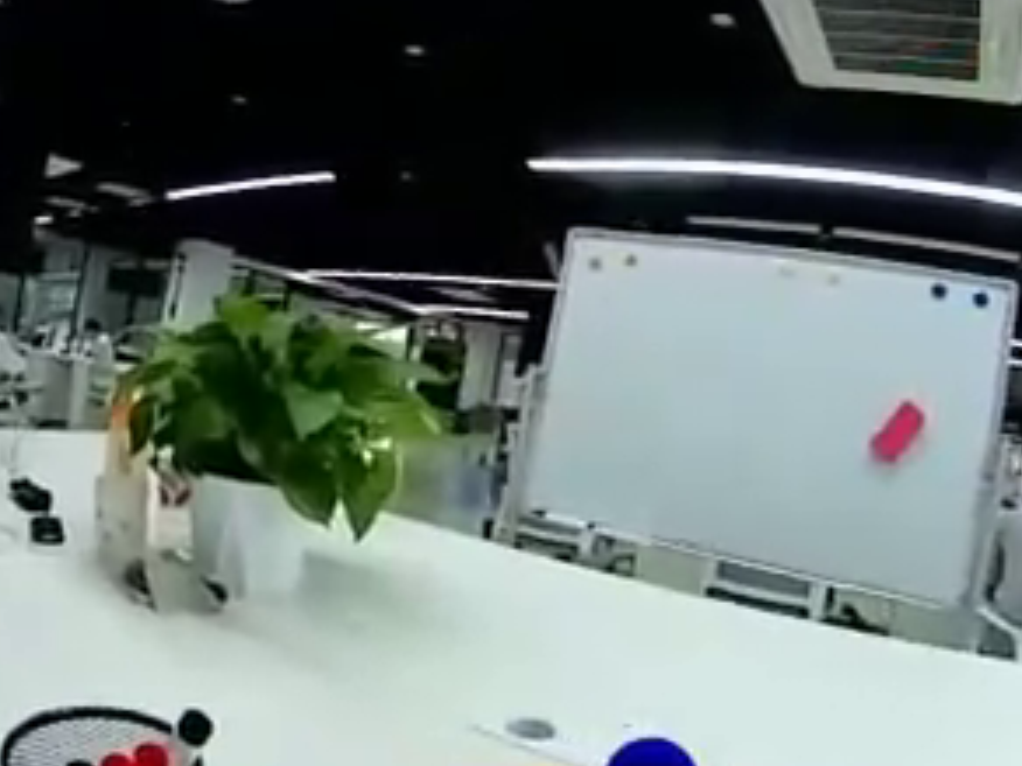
### In the frame, is the potted plant to the right or to the left of the whiteboard at pixel (726, 379)?
left

### Does the width of the whiteboard at pixel (726, 379) fall short of 60 inches?
yes

### If the whiteboard at pixel (726, 379) is the reference, is the potted plant farther from the camera or closer?
closer

